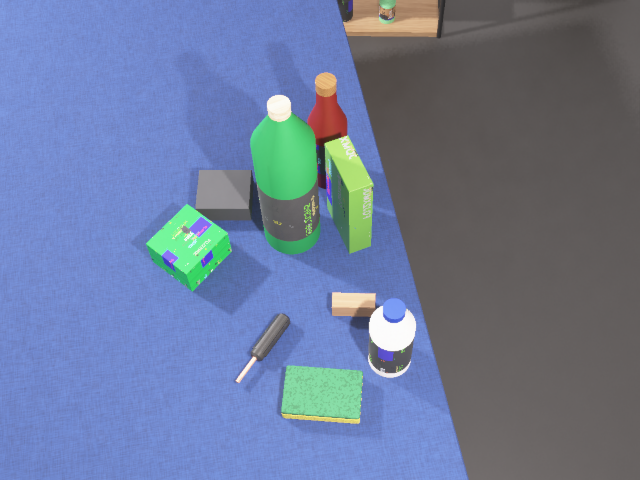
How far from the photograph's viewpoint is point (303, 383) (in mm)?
1236

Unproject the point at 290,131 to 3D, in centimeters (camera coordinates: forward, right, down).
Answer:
(114.4, -3.8, -14.0)

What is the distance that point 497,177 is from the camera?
2282mm

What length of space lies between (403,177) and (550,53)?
0.598 metres

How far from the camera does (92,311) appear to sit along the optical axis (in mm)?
1329

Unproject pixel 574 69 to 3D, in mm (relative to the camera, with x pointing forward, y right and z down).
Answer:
(2455, 707, -474)

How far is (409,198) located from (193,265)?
105.5cm

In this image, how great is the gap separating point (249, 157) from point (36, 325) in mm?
430

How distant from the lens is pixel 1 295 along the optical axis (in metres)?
1.347

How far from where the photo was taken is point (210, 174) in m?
1.405

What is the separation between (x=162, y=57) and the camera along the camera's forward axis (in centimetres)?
158.0

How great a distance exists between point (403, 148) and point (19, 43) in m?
1.065

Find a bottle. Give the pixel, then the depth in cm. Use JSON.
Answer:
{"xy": [391, 338], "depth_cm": 115.9}

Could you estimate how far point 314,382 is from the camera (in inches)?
48.65

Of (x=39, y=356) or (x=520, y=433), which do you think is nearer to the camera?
(x=39, y=356)

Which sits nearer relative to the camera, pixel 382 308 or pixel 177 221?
pixel 382 308

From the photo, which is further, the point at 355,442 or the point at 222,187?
the point at 222,187

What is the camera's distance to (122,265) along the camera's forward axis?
4.486 feet
